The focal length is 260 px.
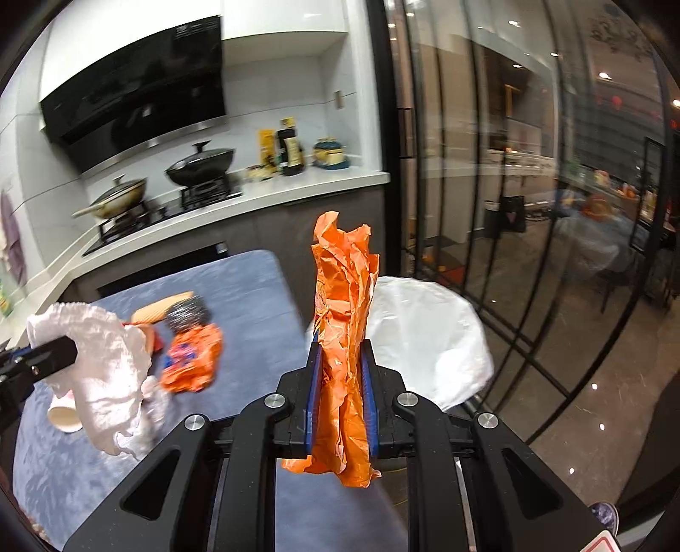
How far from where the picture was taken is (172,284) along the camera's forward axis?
20.49 inches

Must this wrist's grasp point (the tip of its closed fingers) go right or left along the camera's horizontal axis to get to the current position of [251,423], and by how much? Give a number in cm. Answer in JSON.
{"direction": "left", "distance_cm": 2.7}

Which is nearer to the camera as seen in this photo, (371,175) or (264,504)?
(264,504)

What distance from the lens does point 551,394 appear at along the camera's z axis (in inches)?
20.64

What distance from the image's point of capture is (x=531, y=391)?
1.978 feet

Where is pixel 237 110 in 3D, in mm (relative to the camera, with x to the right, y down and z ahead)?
(-532, -900, 1057)

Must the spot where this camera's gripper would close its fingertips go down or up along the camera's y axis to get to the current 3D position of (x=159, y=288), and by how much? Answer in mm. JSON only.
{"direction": "up", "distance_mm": 30}

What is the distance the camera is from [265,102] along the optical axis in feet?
3.60

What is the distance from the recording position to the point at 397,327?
491 millimetres

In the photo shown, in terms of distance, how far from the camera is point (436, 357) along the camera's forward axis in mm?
461

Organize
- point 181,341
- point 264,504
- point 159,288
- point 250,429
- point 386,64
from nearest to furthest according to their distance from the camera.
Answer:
point 264,504 → point 250,429 → point 181,341 → point 159,288 → point 386,64

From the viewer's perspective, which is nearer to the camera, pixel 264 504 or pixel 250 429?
pixel 264 504

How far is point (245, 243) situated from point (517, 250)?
2.803ft

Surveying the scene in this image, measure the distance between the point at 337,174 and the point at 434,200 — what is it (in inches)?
16.02

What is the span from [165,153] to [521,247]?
1.55 m

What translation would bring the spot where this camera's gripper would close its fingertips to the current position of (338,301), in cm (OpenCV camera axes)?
(-0.2, -2.9, 0.4)

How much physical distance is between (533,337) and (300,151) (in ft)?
3.89

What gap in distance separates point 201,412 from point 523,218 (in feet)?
2.42

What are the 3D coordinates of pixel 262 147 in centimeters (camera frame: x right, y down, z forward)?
(-40.3, -71.0, 117.7)

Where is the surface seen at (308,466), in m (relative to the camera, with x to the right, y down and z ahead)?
(-0.014, 0.078, 0.094)

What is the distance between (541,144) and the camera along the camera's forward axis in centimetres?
39.4

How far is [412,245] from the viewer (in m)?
1.15

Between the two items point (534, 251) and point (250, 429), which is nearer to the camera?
point (250, 429)

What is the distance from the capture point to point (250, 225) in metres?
0.86

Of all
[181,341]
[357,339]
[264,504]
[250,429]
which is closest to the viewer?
[264,504]

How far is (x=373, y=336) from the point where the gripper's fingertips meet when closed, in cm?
38.4

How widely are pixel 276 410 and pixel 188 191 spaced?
1194 mm
